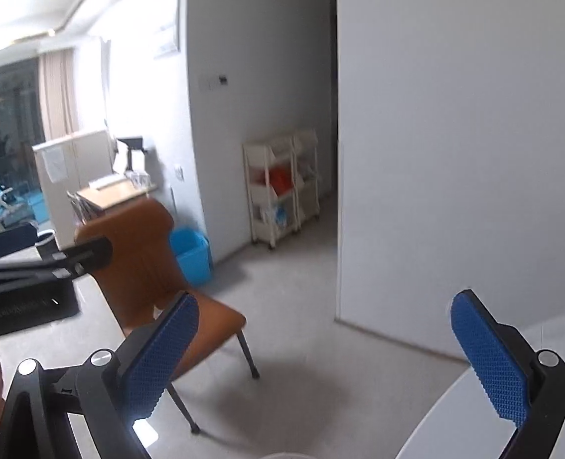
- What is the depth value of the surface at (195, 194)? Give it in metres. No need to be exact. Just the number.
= 2.09
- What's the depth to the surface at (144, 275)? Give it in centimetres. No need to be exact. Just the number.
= 124
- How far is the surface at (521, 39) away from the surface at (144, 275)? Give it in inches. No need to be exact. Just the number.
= 67
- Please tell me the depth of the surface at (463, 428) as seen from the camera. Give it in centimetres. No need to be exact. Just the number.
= 39
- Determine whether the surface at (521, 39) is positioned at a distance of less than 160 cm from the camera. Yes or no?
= Yes.
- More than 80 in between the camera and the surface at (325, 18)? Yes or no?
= Yes.
